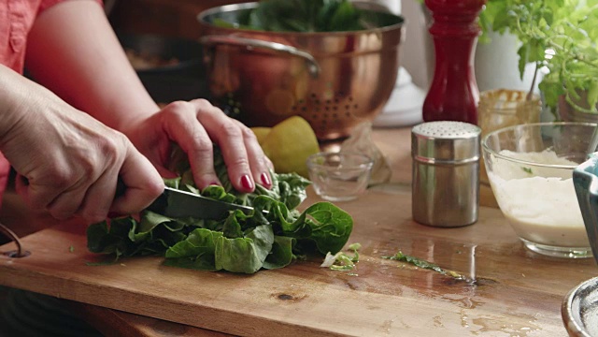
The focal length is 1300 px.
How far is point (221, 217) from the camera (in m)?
1.175
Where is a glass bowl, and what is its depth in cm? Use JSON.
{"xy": [540, 183], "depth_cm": 115.4}
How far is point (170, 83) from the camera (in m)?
1.631
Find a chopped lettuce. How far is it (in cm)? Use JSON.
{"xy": [231, 229], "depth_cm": 114.8}
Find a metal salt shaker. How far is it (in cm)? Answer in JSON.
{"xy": [446, 173], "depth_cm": 122.6}
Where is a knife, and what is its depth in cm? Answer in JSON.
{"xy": [192, 206], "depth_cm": 116.7}
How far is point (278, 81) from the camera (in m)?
1.432
